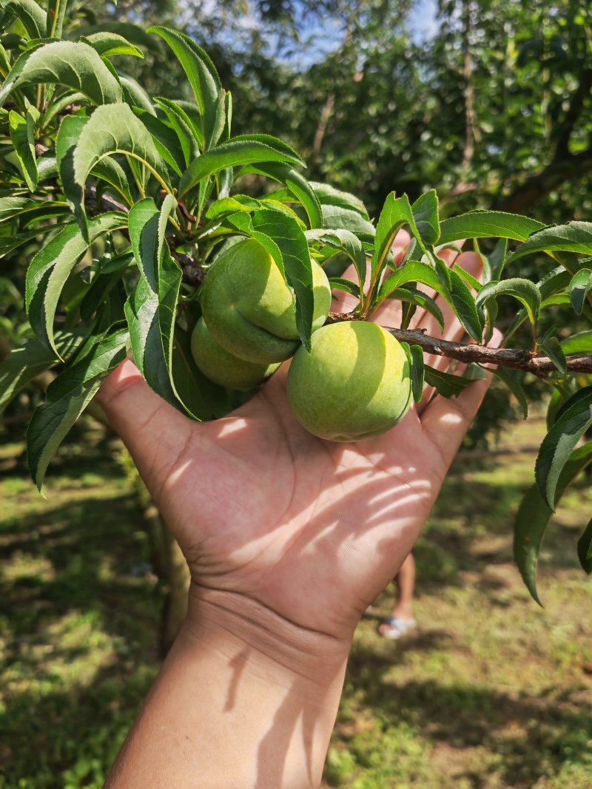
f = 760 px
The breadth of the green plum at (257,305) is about 1.8 inches.
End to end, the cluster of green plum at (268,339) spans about 3.6 inches.
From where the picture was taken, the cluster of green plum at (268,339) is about 11.6 inches away.
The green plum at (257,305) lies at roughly 11.1 inches from the camera.
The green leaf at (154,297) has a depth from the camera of 10.1 inches.
